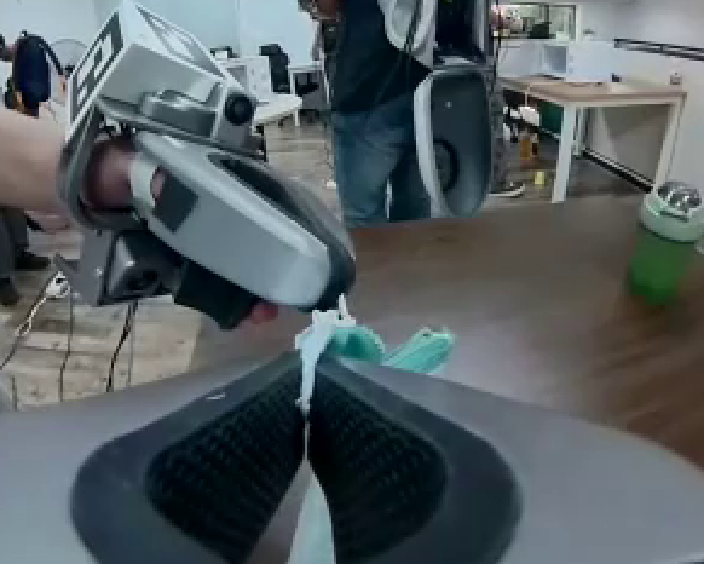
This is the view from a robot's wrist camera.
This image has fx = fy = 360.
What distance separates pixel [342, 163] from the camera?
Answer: roughly 106.2 cm
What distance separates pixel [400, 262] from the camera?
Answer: roughly 57.9 cm
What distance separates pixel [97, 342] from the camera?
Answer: roughly 144.7 cm
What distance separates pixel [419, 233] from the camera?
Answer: roughly 64.4 cm
